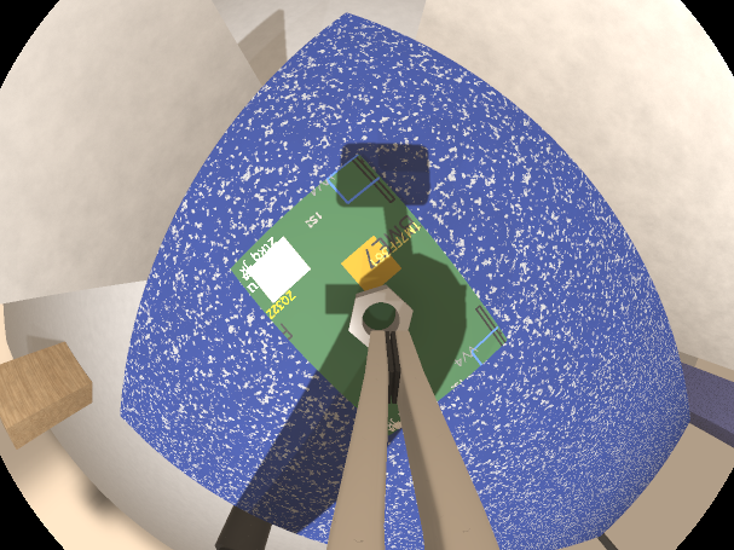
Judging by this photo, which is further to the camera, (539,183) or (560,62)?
(560,62)

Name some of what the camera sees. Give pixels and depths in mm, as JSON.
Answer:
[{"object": "book", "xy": [356, 258], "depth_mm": 183}, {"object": "nut", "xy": [375, 297], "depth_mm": 164}]

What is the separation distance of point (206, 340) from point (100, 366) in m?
1.919

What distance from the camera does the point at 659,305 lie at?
21.6cm

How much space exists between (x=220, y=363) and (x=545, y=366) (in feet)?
1.067

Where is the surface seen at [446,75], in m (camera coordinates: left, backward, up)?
(-0.077, -0.188, 0.193)

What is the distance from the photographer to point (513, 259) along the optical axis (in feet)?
0.665

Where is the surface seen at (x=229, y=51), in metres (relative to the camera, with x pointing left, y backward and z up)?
(0.291, -0.336, 0.466)

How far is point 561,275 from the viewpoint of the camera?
20.5cm

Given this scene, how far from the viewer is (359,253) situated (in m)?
0.182

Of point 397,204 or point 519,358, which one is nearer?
point 397,204

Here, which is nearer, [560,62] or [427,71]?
[427,71]

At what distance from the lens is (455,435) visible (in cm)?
21.6

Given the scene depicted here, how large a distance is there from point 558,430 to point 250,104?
50.6cm

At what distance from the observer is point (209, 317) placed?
0.659 feet

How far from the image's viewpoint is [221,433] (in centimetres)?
21.1

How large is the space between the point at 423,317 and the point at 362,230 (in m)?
0.079

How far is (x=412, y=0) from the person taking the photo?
0.860m
